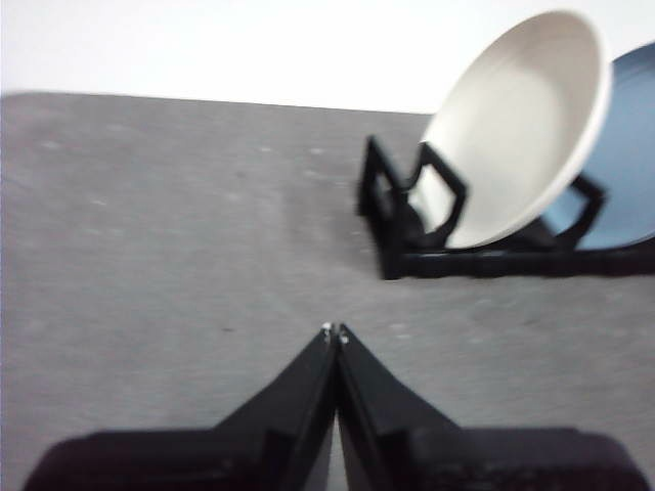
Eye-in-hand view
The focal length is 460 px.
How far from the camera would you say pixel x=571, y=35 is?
34.3 centimetres
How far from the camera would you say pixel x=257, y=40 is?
69.7 centimetres
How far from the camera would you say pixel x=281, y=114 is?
70.7 centimetres
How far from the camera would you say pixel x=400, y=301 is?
35.1 centimetres
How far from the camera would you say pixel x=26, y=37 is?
64.0 centimetres
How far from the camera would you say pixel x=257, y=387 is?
26.8 centimetres
